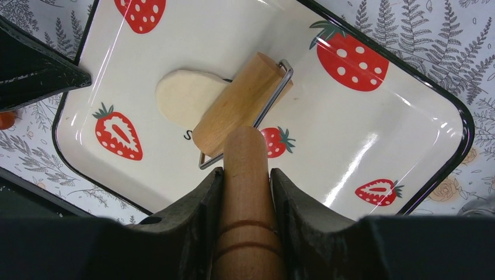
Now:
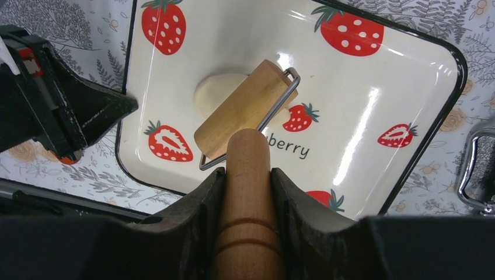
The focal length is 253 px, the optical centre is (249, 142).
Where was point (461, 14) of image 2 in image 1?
[480, 71]
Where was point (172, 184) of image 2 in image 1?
[110, 182]
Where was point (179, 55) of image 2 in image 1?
[150, 36]
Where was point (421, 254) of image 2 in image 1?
on the gripper
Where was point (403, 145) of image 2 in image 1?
[382, 204]
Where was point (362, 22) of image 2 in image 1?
[365, 51]
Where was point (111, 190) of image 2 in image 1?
[43, 171]
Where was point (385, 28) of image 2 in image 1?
[390, 65]
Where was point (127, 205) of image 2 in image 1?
[57, 192]
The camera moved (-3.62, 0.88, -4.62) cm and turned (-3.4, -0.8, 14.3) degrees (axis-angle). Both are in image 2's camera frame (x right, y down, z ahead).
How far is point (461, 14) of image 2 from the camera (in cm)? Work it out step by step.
In image 1: (480, 71)
Lens distortion: small
With the camera's turn undone = (480, 71) rotated by (3.4, 0.8, -14.3) degrees = (465, -4)
Parallax in y = -4 - 14 = -18 px
Pixels from centre = -4 - 142 = -146 px
Depth = (focal length * move down - pixels from centre * move ahead) / parallax = (253 * 0.88 - (-146) * (-4.62)) / (-18) = (222.64 - 674.52) / (-18) = -451.88 / (-18) = 25.1 cm
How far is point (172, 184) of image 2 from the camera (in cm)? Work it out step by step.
In image 1: (110, 182)
Lens distortion: small
With the camera's turn undone = (110, 182) rotated by (3.4, 0.8, -14.3) degrees = (128, 199)
Parallax in x = 128 - 172 = -44 px
Pixels from centre = 128 - 249 = -121 px
Depth = (focal length * move right - pixels from centre * move ahead) / parallax = (253 * (-3.62) - (-121) * (-4.62)) / (-44) = (-915.86 - 559.02) / (-44) = -1474.88 / (-44) = 33.5 cm
